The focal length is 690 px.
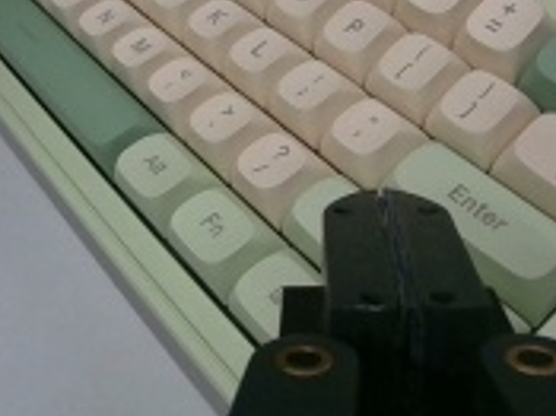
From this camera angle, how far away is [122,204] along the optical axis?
15.9 centimetres

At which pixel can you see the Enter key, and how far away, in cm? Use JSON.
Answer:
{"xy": [481, 217], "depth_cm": 12.6}

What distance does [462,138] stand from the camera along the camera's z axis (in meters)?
0.138

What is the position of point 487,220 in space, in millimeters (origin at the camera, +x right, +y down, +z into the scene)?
(39, 2, 125)

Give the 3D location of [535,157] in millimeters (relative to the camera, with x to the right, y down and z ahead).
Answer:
(49, -10, 128)

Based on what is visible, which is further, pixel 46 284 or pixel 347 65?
pixel 46 284

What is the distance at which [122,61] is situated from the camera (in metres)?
0.178

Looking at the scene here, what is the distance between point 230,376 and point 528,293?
0.186 ft

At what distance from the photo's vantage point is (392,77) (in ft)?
0.491

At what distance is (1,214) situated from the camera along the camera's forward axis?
0.661 feet

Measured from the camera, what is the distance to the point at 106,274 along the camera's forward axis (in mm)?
179

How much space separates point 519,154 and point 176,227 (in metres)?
0.071

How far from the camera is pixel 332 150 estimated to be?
0.146m

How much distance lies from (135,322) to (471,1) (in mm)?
109

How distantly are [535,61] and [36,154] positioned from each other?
123mm

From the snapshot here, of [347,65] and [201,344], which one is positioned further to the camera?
[347,65]

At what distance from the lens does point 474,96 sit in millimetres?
139

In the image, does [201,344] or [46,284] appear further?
[46,284]
